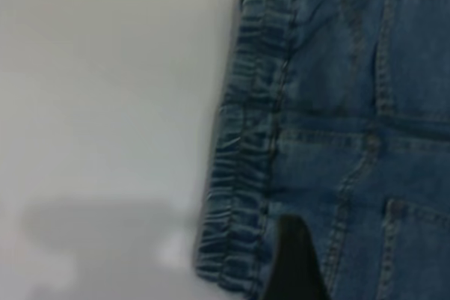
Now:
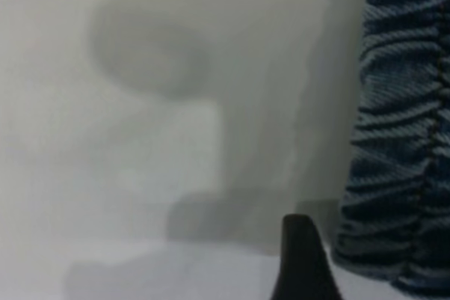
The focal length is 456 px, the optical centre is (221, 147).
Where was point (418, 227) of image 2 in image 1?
[230, 250]
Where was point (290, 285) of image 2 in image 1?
on the gripper
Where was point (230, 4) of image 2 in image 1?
[171, 161]
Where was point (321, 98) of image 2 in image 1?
[200, 199]
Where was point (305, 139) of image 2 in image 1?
[192, 214]
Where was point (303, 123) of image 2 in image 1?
[192, 208]
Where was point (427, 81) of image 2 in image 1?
[236, 197]
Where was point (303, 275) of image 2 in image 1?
on the gripper
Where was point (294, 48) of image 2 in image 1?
[191, 179]
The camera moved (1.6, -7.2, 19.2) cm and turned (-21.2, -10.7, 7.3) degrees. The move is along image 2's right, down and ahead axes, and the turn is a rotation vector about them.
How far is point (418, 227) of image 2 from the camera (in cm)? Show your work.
Same point in image 1: (230, 250)
Lens distortion: small
Corrected for the turn = (230, 250) rotated by (21.2, 10.7, -7.3) degrees = (319, 72)
Parallax in y = 72 - 227 = -155 px
Pixels from centre = 72 - 147 = -75 px
Depth = (focal length × move down - pixels from centre × move ahead) / parallax = (456 × (-7.2) - (-75) × 19.2) / (-155) = (-3283.2 - (-1440)) / (-155) = -1843.2 / (-155) = 11.9 cm
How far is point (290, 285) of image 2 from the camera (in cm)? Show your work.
Same point in image 1: it moves with the camera, so can't triangulate
Estimated depth ≈ 9.2 cm
